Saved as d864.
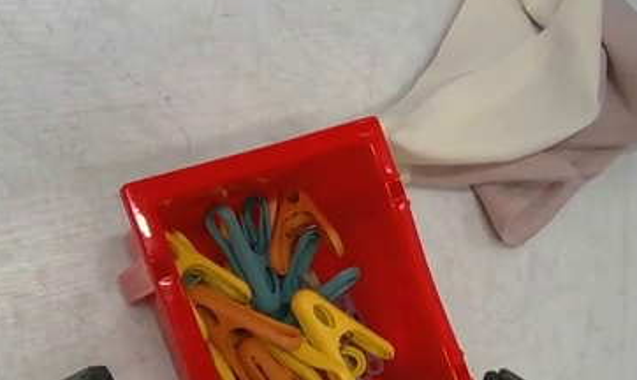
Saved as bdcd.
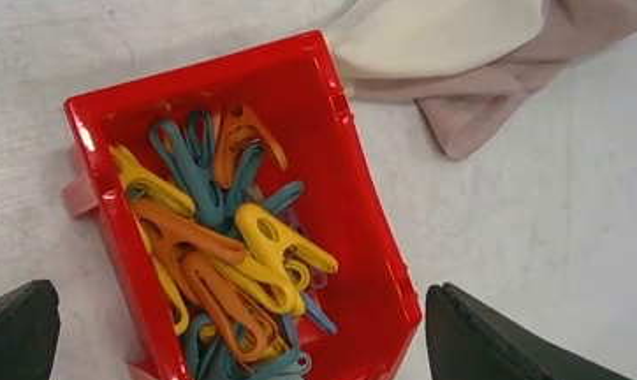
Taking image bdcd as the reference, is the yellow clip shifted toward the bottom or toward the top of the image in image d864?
Toward the bottom.
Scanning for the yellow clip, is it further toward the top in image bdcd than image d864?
Yes.
